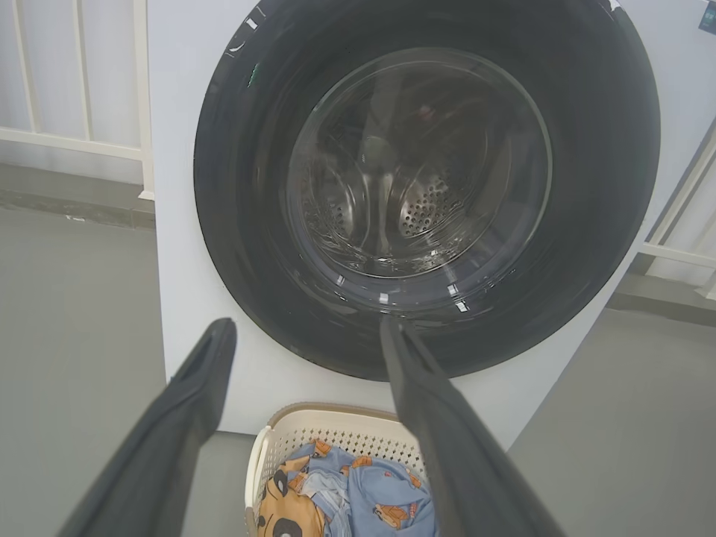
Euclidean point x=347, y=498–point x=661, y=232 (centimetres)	137.5
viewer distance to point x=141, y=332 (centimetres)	76.2
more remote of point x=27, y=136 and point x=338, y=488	point x=27, y=136
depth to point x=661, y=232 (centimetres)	131.9
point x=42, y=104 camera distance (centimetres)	102.6
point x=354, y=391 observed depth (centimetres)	55.6
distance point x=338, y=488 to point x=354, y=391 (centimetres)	13.1
